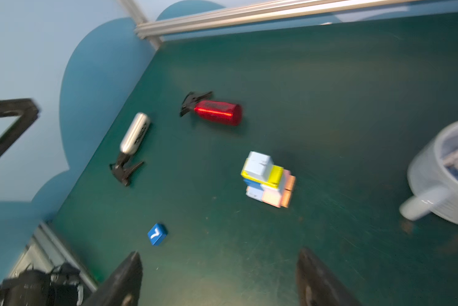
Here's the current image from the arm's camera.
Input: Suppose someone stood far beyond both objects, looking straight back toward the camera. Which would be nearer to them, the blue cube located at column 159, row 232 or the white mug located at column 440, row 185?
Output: The blue cube
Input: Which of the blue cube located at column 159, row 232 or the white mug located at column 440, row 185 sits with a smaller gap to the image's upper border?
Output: The white mug
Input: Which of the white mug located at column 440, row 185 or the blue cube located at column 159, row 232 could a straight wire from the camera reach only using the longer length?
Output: The blue cube
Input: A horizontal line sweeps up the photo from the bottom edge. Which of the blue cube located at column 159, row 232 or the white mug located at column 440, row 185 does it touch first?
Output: The blue cube
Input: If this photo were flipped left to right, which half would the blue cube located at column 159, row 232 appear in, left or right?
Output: Right
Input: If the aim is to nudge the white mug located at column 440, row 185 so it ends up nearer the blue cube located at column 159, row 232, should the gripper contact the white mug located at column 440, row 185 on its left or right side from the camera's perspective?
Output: Right
